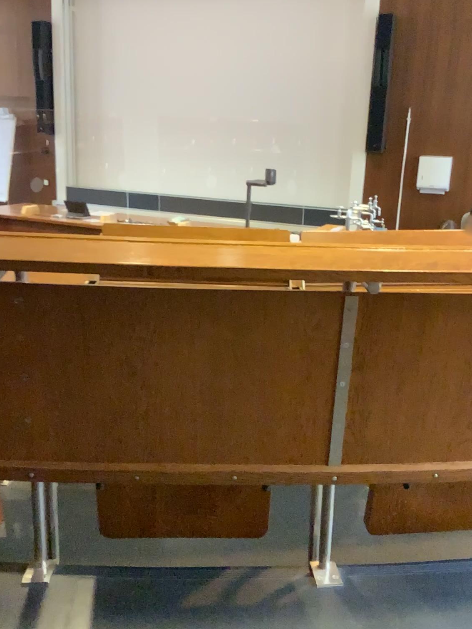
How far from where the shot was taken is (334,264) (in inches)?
47.1

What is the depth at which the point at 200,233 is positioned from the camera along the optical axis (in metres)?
1.26

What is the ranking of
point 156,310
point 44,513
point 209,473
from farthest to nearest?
1. point 44,513
2. point 209,473
3. point 156,310

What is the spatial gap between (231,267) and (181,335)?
0.25 m

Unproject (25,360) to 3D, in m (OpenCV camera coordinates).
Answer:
(-0.43, 0.09, 1.38)

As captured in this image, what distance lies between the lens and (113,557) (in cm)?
179

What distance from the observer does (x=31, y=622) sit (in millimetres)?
1388

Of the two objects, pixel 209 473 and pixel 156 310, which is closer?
pixel 156 310

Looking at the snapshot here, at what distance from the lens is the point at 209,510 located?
64.4 inches

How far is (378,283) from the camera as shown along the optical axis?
3.99 ft

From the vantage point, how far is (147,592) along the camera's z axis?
4.90 feet

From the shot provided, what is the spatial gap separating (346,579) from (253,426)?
43 centimetres

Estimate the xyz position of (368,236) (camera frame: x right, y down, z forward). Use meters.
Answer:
(0.26, -0.15, 1.30)

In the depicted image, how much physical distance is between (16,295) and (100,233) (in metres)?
0.25

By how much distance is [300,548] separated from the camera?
1.99 meters

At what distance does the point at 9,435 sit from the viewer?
57.1 inches

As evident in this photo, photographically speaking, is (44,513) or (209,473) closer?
(209,473)

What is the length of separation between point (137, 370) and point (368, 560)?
82 cm

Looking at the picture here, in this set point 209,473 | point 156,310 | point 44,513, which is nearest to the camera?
point 156,310

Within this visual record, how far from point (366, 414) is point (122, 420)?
520 millimetres

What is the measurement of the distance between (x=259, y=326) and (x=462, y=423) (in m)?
0.52

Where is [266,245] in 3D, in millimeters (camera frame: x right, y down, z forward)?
(55, -127, 1225)

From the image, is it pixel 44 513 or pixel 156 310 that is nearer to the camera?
pixel 156 310
